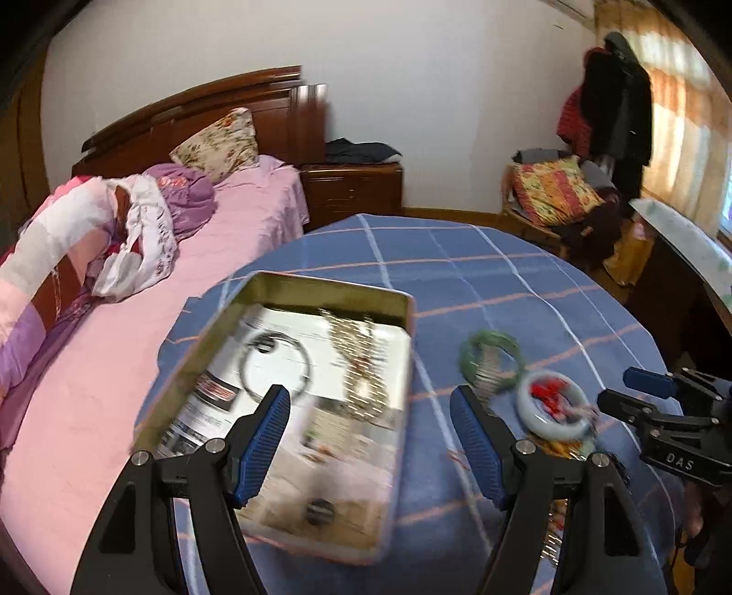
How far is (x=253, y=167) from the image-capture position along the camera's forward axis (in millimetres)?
1126

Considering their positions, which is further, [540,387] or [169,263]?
[169,263]

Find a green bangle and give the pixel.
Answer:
(491, 355)

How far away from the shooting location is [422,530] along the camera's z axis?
133 millimetres

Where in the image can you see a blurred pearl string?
(362, 357)

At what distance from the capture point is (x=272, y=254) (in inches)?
13.52

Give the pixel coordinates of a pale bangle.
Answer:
(551,410)

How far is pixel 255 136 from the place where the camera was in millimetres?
1191

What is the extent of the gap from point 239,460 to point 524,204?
139.7 cm

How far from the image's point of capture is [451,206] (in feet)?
6.147

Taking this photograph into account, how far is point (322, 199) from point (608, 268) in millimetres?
2049

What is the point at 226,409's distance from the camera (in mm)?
181

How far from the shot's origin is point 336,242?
14.28 inches

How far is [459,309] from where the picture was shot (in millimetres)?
284

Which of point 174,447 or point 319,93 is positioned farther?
point 319,93

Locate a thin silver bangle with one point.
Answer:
(275, 364)

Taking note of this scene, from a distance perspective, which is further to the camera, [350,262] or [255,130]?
[255,130]

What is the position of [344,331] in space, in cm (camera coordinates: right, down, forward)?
(-2.2, 1.3, 24.8)

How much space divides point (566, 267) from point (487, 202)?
1779 millimetres

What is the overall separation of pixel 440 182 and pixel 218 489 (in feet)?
6.617

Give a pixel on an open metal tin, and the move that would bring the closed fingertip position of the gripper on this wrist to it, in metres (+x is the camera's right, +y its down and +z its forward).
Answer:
(215, 327), offset (-0.116, -0.027, 0.061)

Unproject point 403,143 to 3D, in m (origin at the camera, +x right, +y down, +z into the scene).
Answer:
(0.220, -1.103, 1.543)
